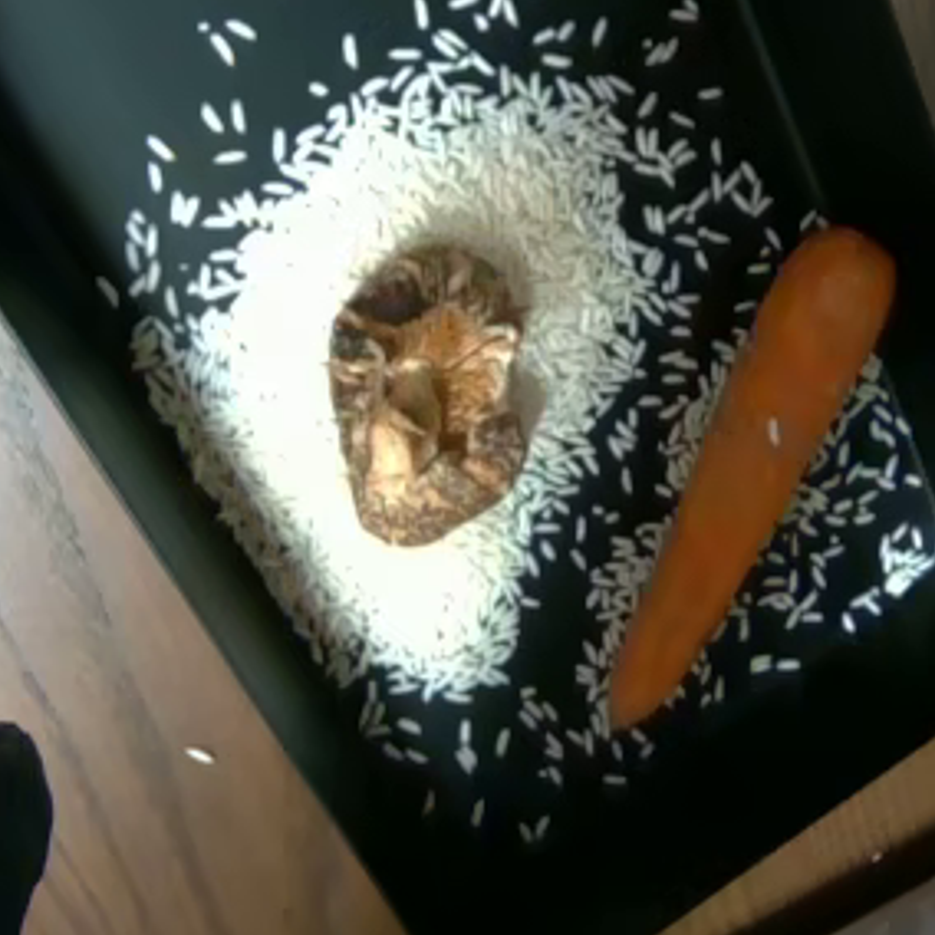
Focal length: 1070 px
Give me a length estimate for the carrot.
Looks like 13.4 centimeters.
